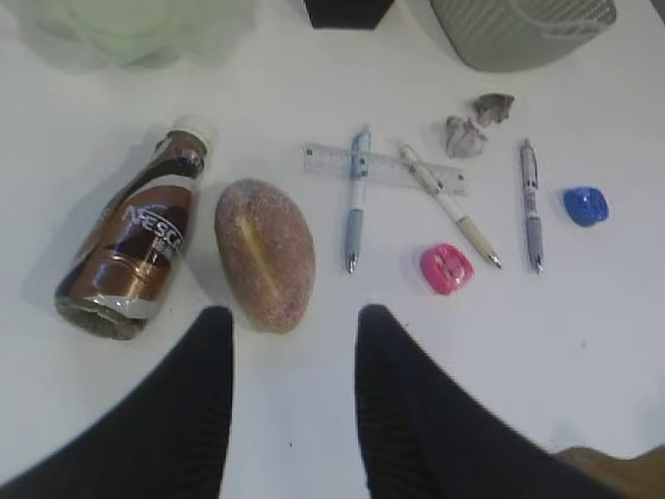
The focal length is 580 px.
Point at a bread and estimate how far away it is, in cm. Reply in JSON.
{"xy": [263, 253], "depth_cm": 38.4}
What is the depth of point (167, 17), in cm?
51.1
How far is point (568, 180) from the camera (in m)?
0.596
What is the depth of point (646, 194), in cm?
62.9
